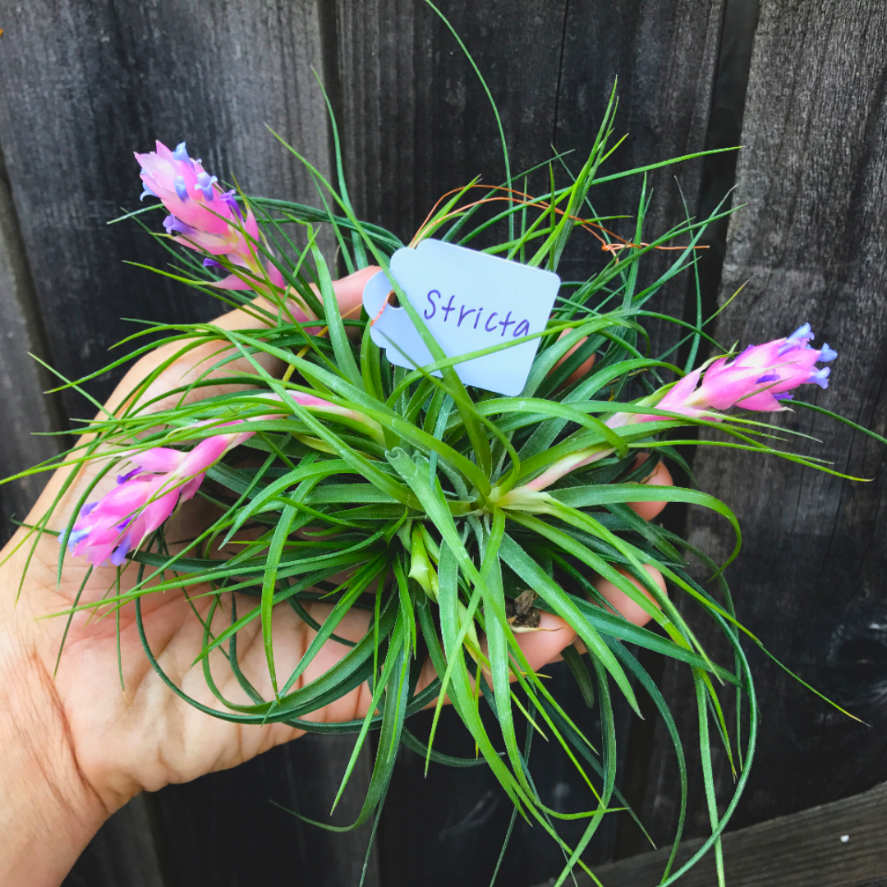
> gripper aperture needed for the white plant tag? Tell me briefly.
Something like 3.2 cm.
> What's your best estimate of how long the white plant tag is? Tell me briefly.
4.5 cm or so.
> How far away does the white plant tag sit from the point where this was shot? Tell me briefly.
22.4 cm.
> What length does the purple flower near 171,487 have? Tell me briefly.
Looks like 7.4 cm.
